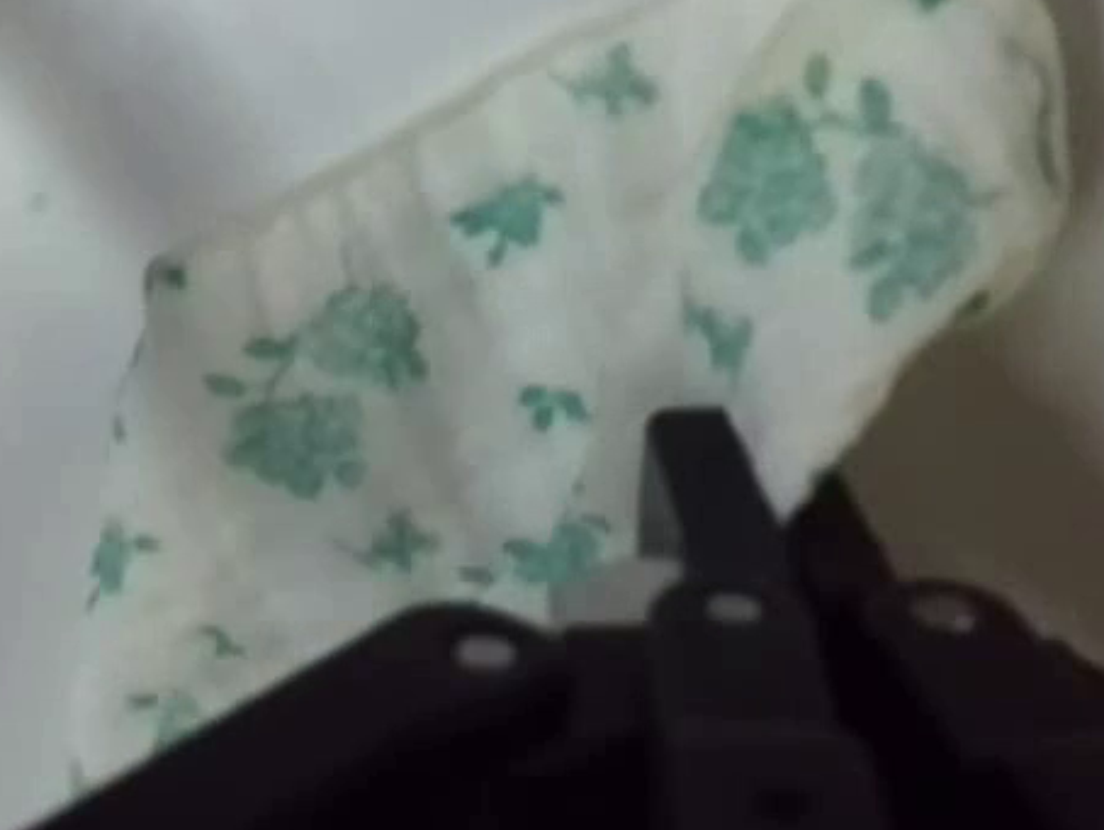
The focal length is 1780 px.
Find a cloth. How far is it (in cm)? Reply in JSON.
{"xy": [740, 191], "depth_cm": 17.8}
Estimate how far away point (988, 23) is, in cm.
17.4
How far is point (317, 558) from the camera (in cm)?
20.5
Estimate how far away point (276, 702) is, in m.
0.115
